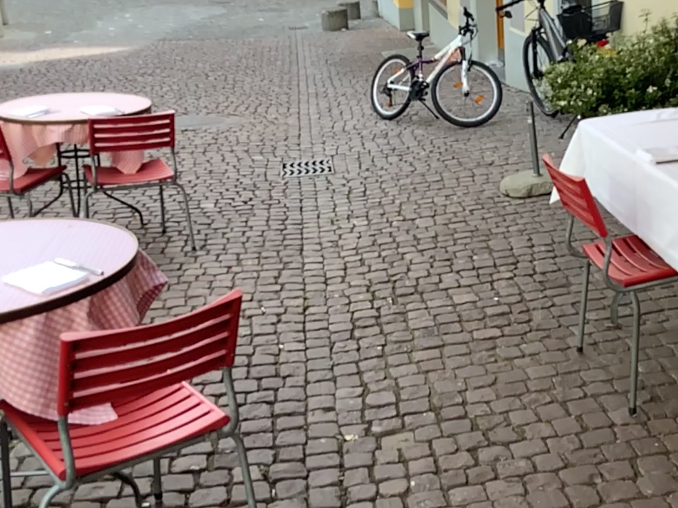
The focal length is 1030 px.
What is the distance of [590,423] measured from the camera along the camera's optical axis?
10.5ft

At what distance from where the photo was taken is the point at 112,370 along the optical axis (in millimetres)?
2490

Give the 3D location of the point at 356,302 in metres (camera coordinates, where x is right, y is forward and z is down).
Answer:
(0.08, 4.56, 0.21)

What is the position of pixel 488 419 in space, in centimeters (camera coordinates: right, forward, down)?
(48, 333, 53)

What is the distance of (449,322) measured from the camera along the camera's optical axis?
13.8 feet

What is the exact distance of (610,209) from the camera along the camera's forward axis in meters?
3.62

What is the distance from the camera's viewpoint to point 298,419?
11.6 feet

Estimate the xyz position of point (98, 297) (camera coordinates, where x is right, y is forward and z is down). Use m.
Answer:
(-0.60, 2.67, 0.11)

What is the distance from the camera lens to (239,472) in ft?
10.5

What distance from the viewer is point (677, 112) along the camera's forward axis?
151 inches

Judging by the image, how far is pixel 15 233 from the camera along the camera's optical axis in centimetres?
305

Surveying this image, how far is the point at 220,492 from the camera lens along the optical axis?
3088 mm
